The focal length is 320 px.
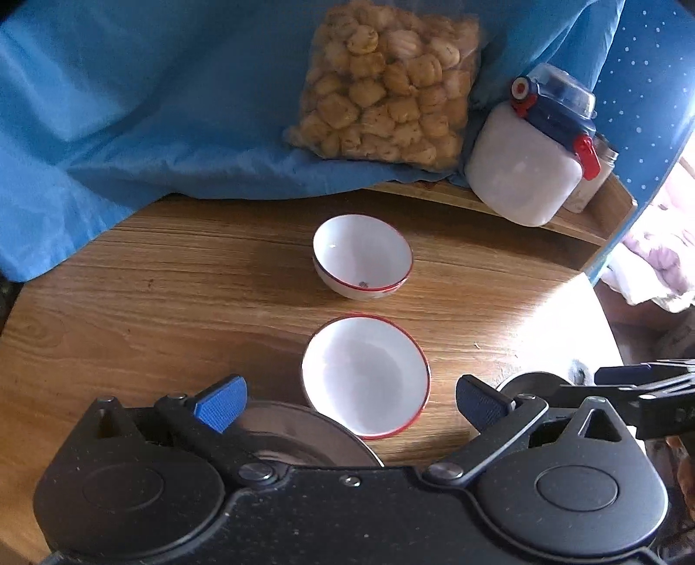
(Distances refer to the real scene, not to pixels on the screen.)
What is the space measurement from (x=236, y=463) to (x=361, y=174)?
27.0 centimetres

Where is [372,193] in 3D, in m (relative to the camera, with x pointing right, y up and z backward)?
(0.023, 0.128, -0.381)

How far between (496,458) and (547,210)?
292 millimetres

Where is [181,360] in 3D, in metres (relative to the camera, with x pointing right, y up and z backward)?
(-0.132, -0.048, -0.224)

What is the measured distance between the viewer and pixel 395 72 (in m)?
0.211

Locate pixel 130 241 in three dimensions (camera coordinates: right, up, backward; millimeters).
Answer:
(-226, 59, -273)

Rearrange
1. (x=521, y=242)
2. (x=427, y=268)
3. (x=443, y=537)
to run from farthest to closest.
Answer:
(x=521, y=242) → (x=427, y=268) → (x=443, y=537)

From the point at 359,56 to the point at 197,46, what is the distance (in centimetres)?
16.2

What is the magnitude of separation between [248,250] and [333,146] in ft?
0.410

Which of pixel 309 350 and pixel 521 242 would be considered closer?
pixel 309 350

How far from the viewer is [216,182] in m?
0.276

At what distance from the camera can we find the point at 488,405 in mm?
108

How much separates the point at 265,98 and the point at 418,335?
27.5cm

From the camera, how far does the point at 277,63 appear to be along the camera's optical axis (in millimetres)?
253

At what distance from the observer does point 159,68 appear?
21.2 centimetres

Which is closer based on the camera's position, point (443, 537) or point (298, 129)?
point (443, 537)

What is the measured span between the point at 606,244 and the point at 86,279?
62.1cm

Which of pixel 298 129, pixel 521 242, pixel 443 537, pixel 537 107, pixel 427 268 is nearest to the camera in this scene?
pixel 443 537

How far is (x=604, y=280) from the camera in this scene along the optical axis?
94.1 centimetres

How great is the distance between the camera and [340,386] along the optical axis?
0.712 ft

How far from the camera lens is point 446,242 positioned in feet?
1.182

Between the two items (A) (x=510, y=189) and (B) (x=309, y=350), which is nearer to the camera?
(B) (x=309, y=350)

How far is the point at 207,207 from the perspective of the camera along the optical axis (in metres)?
0.318
